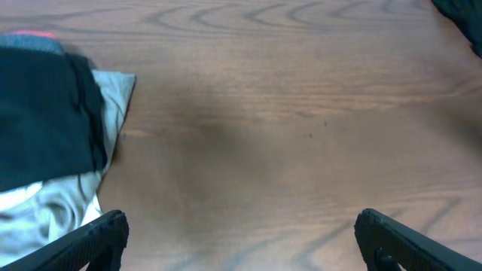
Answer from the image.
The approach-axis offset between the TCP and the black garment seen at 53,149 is 0.16 m.
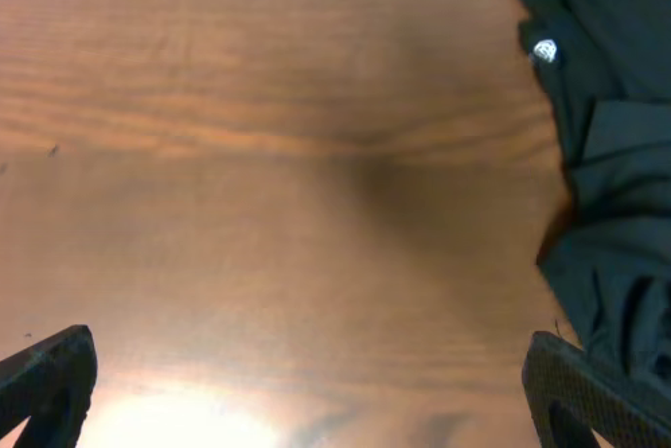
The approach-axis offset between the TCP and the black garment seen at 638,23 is 0.30 m.
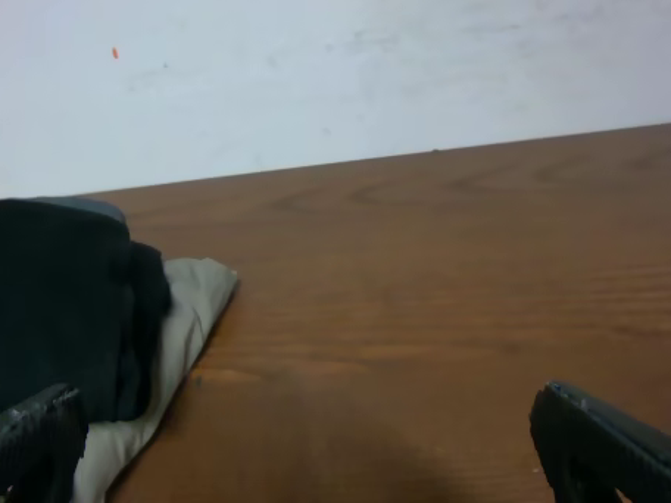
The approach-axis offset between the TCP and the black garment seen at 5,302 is 0.14 m.
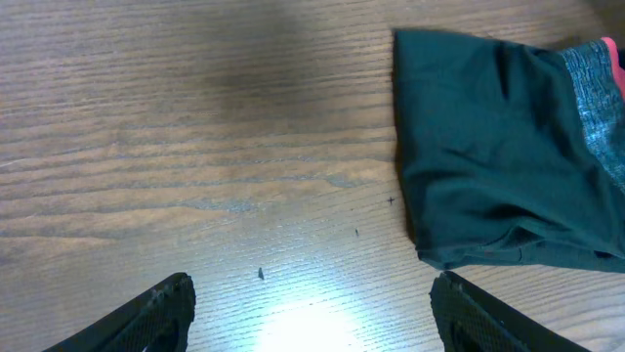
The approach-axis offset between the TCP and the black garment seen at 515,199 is 0.15 m.
